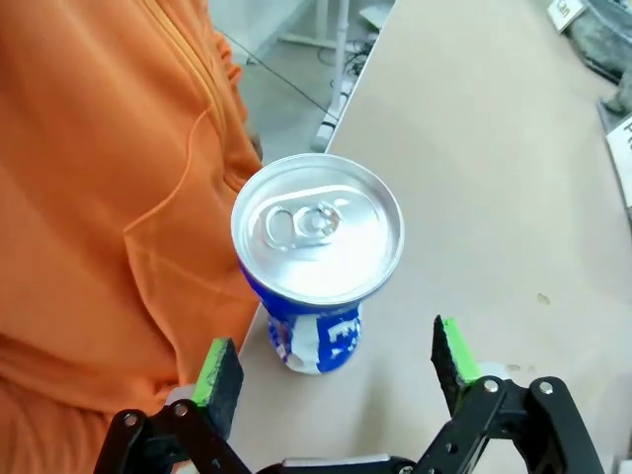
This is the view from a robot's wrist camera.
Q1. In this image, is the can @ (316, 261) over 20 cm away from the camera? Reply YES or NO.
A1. NO

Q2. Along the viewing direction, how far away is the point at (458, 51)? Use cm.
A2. 37.2

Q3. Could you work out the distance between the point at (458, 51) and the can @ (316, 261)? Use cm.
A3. 40.1

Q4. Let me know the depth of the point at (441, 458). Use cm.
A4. 6.8

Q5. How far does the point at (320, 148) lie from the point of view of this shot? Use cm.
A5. 143.1

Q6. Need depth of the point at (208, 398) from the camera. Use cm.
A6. 10.3

